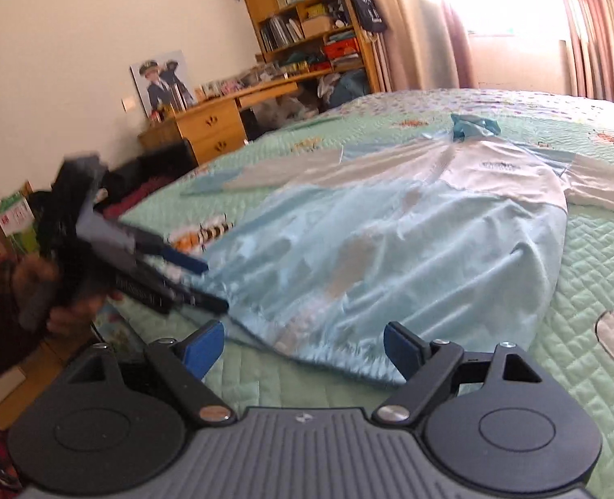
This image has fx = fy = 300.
Seen from the camera, which is farther off, the surface at 481,127 or the surface at 400,316? Answer in a sentence.
Answer:
The surface at 481,127 is the more distant one.
Check if the surface at 336,292 is closer to camera than the surface at 125,90.
Answer:
yes
camera-to-surface at 414,156 minus camera-to-surface at 300,218, in inches? Tell me briefly.
Answer:
3.9 inches more distance.
The surface at 271,215 — depth, in inches? Answer in a sentence.
Answer:
The surface at 271,215 sits about 16.5 inches away.
Determine the distance from the surface at 400,316 to the surface at 336,292. I need it in inches. Tell me briefly.
Answer:
Roughly 2.3 inches.
